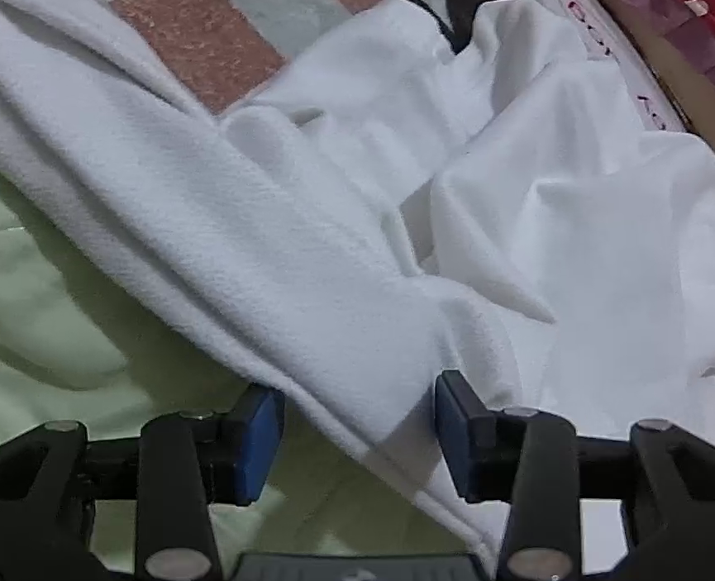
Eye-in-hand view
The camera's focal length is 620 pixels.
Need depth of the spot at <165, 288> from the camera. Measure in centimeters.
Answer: about 14.3 centimeters
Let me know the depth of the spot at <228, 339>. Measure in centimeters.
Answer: about 14.5 centimeters
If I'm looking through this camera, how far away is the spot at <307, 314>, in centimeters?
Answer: about 14.7 centimeters
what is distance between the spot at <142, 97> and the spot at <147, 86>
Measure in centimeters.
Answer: about 0.5 centimeters
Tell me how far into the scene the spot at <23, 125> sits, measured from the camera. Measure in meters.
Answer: about 0.133 meters
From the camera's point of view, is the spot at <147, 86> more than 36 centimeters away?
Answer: no
